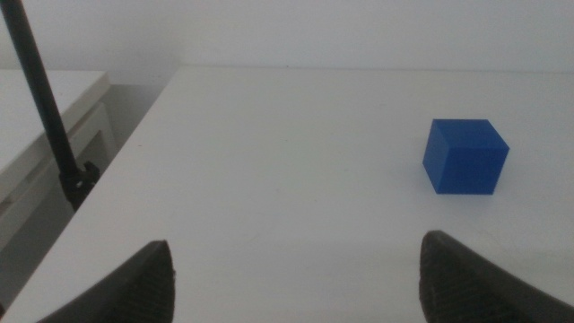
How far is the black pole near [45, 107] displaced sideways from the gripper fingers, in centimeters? left by 24.8cm
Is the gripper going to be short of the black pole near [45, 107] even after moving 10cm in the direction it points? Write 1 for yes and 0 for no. 1
